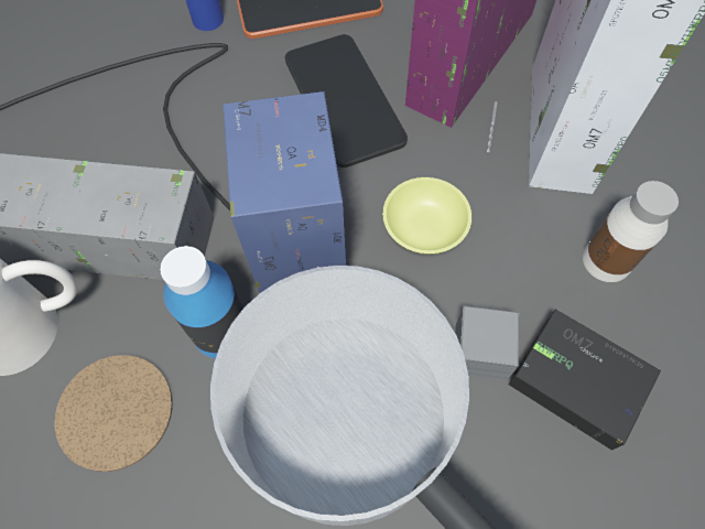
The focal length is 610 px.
**Question:** For this image, determine the depth of the spot at (179, 105). I need it in cm.
**Answer:** 62.8 cm.

**Question:** For this image, determine the depth of the bottle near (199, 298). I need it in cm.
**Answer:** 41.8 cm.

**Question:** For this image, determine the depth of the pot near (344, 398). I need it in cm.
**Answer:** 48.7 cm.

**Question:** For this image, determine the depth of the mug near (29, 313). I need it in cm.
**Answer:** 47.7 cm.

**Question:** For this image, determine the depth of the bowl near (426, 215). I need it in cm.
**Answer:** 56.1 cm.

